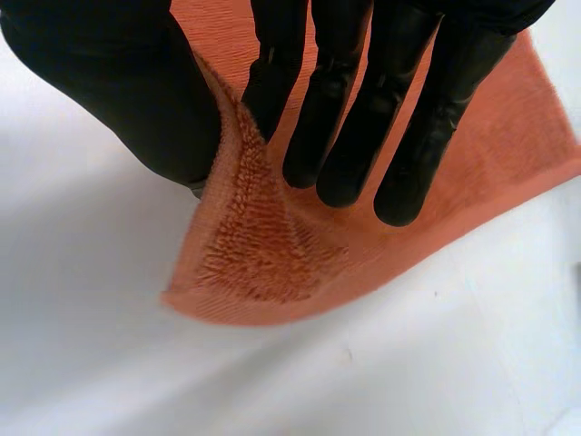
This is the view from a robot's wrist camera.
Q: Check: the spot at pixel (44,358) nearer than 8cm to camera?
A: Nope
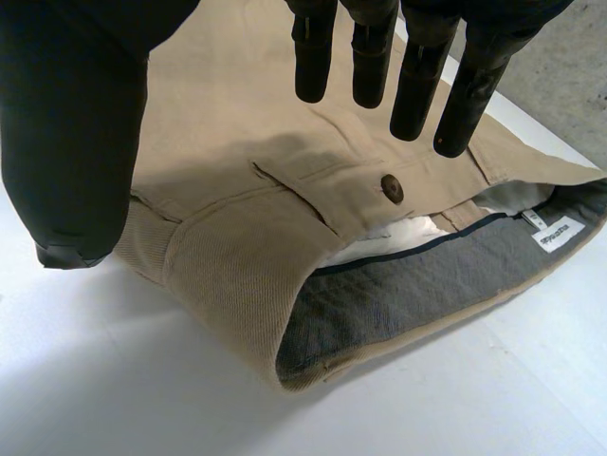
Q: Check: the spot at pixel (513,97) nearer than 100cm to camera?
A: Yep
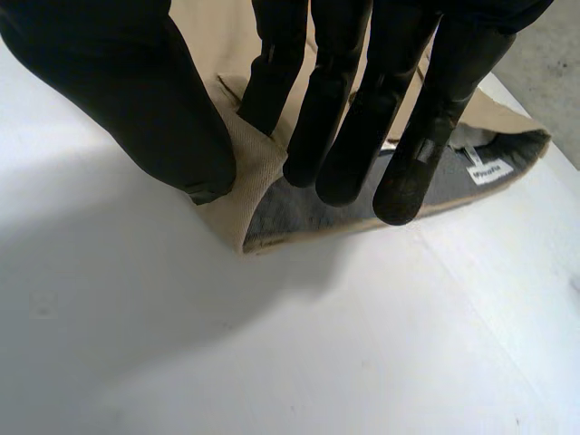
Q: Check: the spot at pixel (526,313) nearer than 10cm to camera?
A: Nope
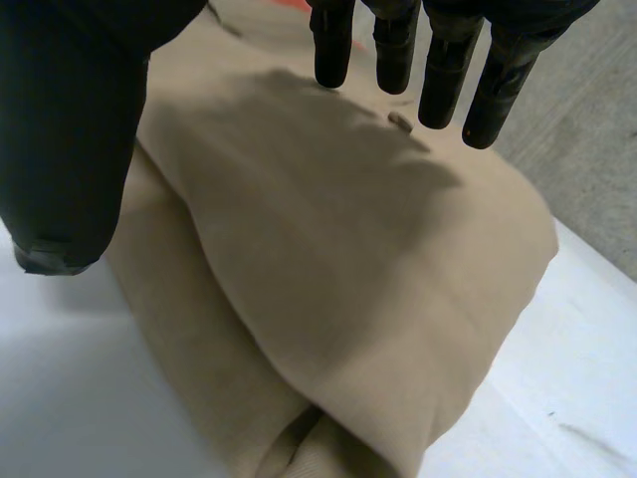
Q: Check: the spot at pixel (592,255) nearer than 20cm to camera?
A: Nope
